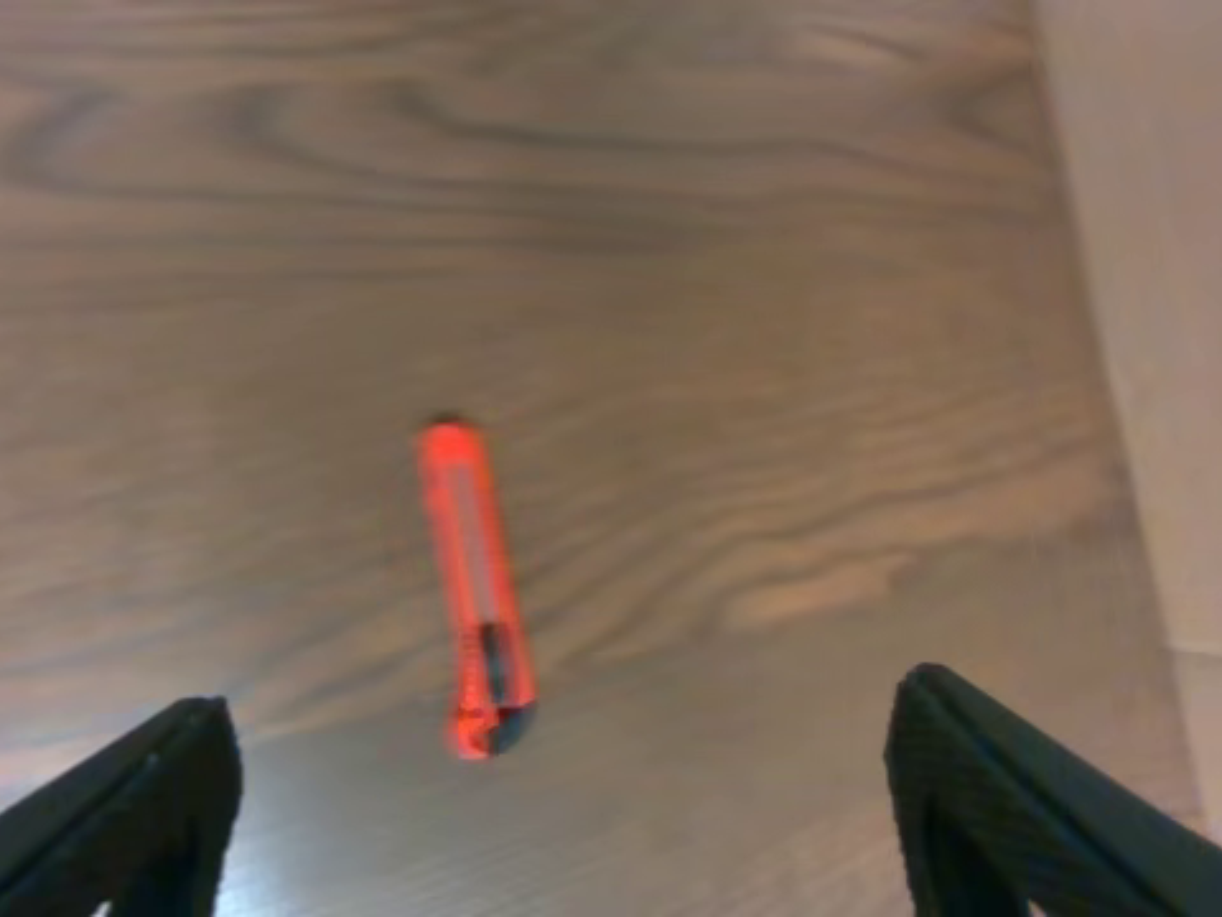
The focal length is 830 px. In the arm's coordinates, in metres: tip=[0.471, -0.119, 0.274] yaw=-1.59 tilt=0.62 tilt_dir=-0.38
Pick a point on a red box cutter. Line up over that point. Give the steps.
Red box cutter: pixel (492, 714)
Where the gripper would land: (378, 624)
Gap right in the picture ≈ 0.052 m
Gap up in the picture ≈ -0.039 m
Picture right, in the arm's axes = (cos(yaw), sin(yaw)) = (cos(-1.59), sin(-1.59)) = (-0.019, -1.000)
Picture up, in the arm's axes = (-sin(yaw), cos(yaw)) = (1.000, -0.019)
Move = gap right · picture right + gap up · picture up = 0.052 · (-0.019, -1.000) + (-0.039) · (1.000, -0.019) = (-0.040, -0.051) m
Goal = tip + move = (0.471, -0.119) + (-0.040, -0.051) = (0.431, -0.170) m
Distance to move = √((-0.040)² + (-0.051)²) = 0.065 m
Lined up to begin with (within 0.02 m)? 0.065 ≥ 0.02, so no
